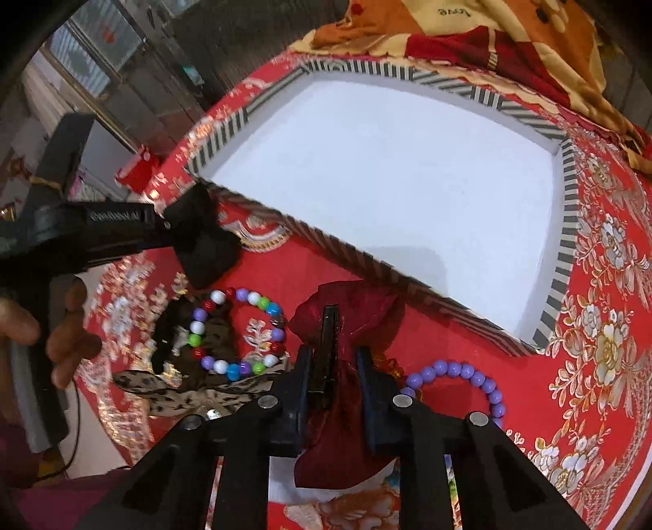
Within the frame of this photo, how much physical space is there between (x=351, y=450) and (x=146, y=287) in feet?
0.86

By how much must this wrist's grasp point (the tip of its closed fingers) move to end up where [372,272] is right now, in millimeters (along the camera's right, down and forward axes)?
(25, -47, 22)

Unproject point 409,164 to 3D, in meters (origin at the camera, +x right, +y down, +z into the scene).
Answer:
(0.067, -0.105, 0.183)

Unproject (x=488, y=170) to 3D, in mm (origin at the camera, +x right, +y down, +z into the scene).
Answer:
(136, -102, 165)

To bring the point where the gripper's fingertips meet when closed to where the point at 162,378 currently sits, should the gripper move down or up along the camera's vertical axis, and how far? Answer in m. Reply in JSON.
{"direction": "down", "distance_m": 0.045}

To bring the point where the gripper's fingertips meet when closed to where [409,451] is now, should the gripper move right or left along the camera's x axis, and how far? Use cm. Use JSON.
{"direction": "right", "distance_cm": 2.1}

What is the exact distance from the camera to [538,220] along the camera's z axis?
0.14 metres

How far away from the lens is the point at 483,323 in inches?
4.36

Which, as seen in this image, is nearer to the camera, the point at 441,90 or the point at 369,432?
the point at 369,432

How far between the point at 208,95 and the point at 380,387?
1344 millimetres

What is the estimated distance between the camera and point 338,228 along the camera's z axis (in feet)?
0.59

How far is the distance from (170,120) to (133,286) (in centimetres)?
149.9

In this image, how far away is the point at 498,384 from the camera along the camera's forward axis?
0.411ft

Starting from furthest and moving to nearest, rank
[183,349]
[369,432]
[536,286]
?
[183,349] → [536,286] → [369,432]

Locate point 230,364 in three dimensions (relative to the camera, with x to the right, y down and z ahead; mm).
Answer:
(-66, 51, 155)

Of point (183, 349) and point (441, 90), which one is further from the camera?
point (441, 90)

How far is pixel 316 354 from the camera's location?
0.353ft

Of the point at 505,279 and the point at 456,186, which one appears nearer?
the point at 505,279

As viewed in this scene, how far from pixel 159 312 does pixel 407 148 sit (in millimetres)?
280

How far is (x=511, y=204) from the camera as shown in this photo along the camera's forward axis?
0.15m

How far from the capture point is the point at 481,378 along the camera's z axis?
12.3 centimetres

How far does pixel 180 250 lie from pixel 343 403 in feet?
0.58

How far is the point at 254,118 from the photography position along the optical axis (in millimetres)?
242

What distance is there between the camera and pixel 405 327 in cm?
15.1

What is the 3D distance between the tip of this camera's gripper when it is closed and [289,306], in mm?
58

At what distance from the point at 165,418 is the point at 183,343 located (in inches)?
3.30

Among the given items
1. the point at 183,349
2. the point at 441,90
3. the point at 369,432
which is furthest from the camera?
the point at 441,90
